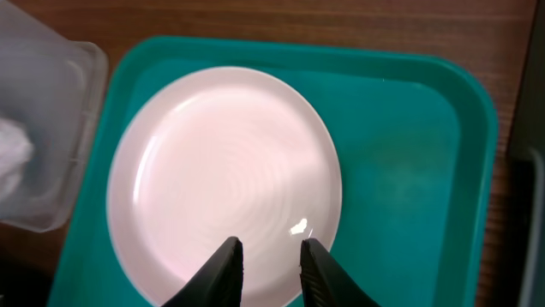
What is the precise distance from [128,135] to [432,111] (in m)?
0.232

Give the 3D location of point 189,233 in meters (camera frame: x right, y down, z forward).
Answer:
(-0.066, 0.064, 0.220)

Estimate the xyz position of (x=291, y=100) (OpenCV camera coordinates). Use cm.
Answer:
(1.4, -4.0, 20.9)

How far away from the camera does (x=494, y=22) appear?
0.626 ft

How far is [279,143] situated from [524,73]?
16.6cm

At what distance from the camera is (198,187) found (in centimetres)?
22.5

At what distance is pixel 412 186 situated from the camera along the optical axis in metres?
0.185

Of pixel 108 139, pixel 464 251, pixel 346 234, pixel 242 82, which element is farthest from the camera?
pixel 108 139

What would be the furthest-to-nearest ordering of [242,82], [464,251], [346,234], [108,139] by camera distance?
[108,139] > [242,82] > [346,234] > [464,251]

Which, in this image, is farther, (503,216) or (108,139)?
(108,139)

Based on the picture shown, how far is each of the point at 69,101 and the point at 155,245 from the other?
17.7 centimetres

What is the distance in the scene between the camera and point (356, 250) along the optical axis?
0.619ft

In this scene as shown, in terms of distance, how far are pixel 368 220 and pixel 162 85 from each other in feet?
0.685

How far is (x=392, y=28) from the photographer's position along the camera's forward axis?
0.687ft

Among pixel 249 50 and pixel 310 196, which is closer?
pixel 310 196

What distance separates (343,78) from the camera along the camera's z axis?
21.0cm

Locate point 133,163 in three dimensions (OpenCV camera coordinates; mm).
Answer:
(-119, 8, 237)

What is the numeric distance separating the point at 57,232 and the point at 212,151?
18.0 cm

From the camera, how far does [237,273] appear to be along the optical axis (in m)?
0.087

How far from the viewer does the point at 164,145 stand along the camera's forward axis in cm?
23.7

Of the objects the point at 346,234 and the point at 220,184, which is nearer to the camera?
the point at 346,234

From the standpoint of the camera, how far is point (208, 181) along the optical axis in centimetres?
22.3

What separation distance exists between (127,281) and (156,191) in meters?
0.081
